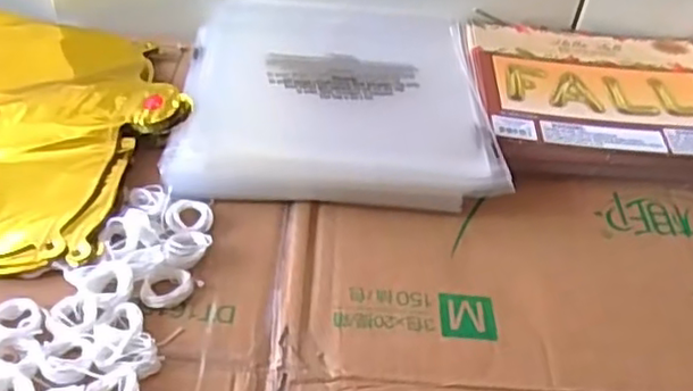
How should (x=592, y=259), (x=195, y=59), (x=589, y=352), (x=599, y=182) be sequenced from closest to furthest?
(x=589, y=352)
(x=592, y=259)
(x=599, y=182)
(x=195, y=59)

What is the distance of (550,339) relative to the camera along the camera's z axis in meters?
0.433

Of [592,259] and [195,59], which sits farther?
[195,59]

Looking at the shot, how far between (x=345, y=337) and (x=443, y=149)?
0.164 metres

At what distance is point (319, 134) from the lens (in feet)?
1.713

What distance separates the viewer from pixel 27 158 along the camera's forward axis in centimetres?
50.3

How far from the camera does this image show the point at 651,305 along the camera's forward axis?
460 mm

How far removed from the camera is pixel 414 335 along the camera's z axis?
42.9 centimetres

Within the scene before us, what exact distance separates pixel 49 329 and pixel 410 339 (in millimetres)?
206

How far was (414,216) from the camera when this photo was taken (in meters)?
0.501

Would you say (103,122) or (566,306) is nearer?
(566,306)

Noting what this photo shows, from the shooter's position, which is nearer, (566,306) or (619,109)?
(566,306)

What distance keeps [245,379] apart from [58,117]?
0.845 feet

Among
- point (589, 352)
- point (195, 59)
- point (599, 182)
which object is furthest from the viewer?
point (195, 59)

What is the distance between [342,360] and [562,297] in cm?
14.9

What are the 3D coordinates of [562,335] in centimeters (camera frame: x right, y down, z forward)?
(13.0, 8.4, 43.6)

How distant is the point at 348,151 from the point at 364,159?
0.52 inches

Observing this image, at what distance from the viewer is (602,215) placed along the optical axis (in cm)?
51.8

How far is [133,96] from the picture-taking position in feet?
1.772

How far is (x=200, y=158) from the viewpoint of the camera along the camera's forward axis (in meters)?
0.471

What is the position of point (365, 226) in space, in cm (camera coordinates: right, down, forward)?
(1.3, 2.1, 49.2)

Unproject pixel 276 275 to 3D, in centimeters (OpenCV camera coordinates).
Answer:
(-4.4, 5.1, 45.8)

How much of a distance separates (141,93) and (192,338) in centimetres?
21.2
